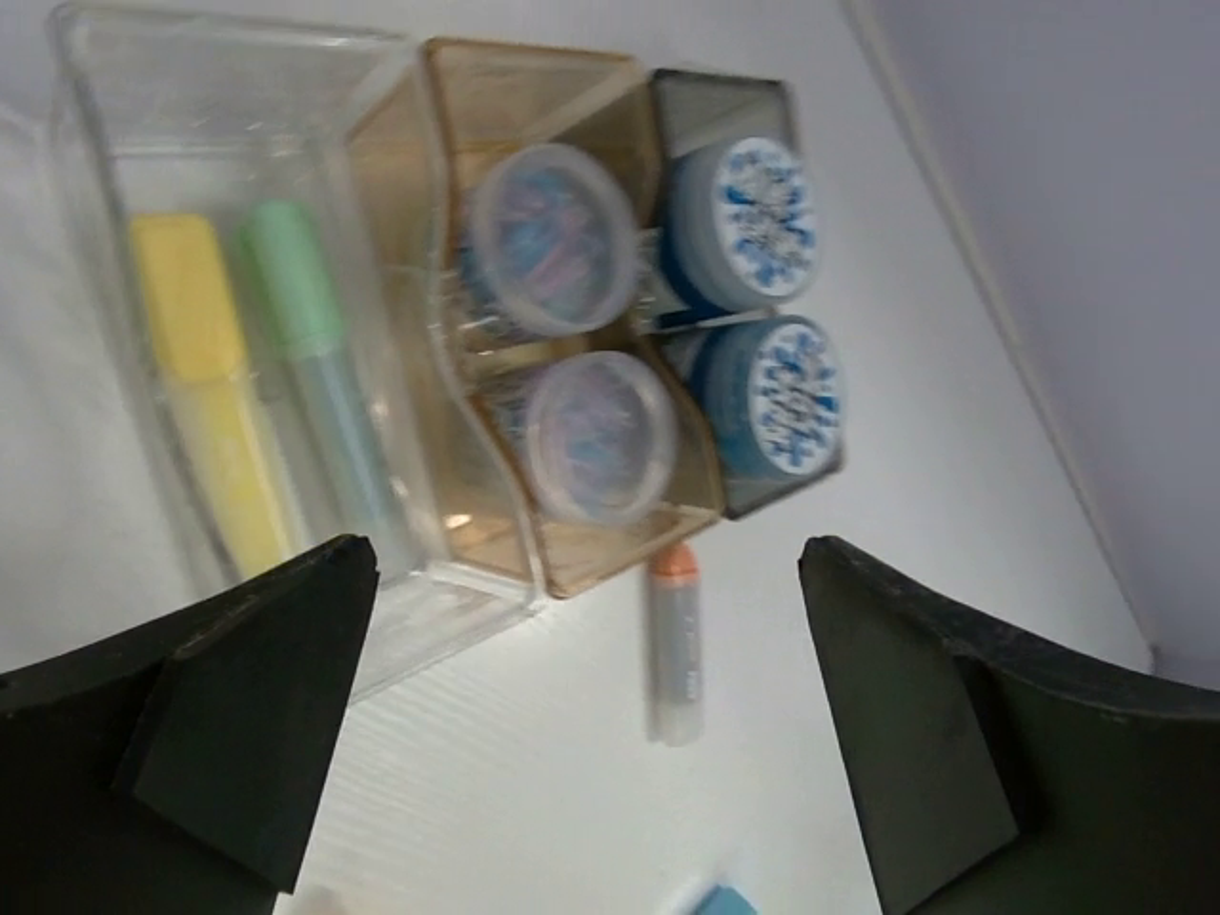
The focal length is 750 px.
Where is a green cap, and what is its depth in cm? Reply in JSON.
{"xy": [277, 237], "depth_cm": 21.4}
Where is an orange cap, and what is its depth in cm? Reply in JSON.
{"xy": [675, 567], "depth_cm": 33.0}
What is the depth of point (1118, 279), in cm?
54.6
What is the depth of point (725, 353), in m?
0.28
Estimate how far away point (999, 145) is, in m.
0.51
